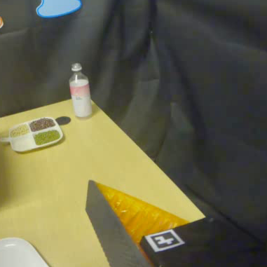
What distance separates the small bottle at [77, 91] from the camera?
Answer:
Around 65.8 cm
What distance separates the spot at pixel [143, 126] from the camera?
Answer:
Around 108.9 cm
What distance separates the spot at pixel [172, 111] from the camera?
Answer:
Around 102.7 cm
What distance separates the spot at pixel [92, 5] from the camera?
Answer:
Around 67.3 cm
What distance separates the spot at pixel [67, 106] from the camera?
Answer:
Around 79.2 cm
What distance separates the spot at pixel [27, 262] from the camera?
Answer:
Around 30.7 cm
